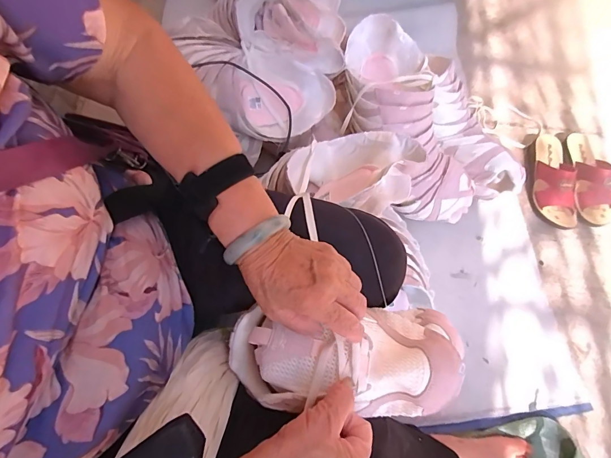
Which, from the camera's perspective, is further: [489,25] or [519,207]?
[489,25]

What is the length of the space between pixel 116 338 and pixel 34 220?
0.387 feet

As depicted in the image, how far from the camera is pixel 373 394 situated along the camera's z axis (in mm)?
342

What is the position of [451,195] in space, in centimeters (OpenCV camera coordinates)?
(27.8, -6.3, 69.6)

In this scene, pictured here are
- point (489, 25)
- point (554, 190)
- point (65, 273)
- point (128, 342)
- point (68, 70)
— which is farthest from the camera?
point (489, 25)

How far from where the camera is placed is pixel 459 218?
0.788 m

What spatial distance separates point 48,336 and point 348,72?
61.4cm

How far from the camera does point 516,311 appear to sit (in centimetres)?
74.7

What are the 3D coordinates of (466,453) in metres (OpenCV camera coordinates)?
(0.272, 0.379, 0.616)

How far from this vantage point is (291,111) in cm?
69.6

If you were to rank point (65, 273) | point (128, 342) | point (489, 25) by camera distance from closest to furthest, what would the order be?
point (65, 273) → point (128, 342) → point (489, 25)

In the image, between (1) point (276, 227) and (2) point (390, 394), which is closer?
(1) point (276, 227)

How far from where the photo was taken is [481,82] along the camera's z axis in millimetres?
963

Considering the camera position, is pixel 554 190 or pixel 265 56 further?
pixel 554 190

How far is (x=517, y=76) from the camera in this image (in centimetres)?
98.1

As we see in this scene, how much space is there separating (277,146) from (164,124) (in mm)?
423

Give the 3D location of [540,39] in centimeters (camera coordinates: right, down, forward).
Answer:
(66.0, -53.3, 102.5)

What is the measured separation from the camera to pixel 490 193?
74.1 centimetres

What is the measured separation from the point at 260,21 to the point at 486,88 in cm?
60.9

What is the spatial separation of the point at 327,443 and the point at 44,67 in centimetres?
32.2

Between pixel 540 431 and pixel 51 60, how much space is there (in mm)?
881

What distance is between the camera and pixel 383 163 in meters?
0.529

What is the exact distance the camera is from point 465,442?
2.057 feet
